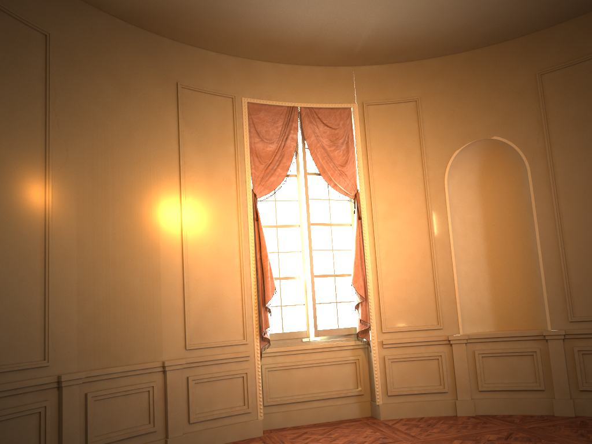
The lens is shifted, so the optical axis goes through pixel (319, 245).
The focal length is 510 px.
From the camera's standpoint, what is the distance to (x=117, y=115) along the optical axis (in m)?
4.92

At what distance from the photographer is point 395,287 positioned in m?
6.02

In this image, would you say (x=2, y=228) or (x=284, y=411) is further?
(x=284, y=411)

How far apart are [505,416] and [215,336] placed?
323 cm

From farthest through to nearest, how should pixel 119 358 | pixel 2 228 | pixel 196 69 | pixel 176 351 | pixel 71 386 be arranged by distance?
pixel 196 69 → pixel 176 351 → pixel 119 358 → pixel 71 386 → pixel 2 228

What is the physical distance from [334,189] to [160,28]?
2.56 meters

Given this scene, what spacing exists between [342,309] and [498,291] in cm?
191

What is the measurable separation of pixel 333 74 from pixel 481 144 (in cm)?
200

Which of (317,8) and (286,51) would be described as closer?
(317,8)

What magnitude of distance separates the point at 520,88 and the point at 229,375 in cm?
458

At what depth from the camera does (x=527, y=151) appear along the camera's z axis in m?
5.82

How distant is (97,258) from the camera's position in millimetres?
4550

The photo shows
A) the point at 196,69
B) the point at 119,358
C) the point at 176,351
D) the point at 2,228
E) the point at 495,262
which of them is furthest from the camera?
the point at 495,262

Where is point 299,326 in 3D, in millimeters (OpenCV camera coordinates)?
(-240, 949, 5991)

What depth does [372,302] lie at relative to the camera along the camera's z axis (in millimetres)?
5991

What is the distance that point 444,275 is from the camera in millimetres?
5988

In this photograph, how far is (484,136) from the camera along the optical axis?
19.8ft

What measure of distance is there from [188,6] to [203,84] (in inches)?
34.9

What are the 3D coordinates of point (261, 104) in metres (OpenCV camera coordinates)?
(-0.68, -1.66, 6.03)

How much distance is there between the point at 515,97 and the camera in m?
5.93

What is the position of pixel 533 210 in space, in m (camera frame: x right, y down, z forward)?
(2.39, -0.40, 5.73)

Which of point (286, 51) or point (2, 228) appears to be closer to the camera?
point (2, 228)

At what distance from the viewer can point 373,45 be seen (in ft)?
19.5
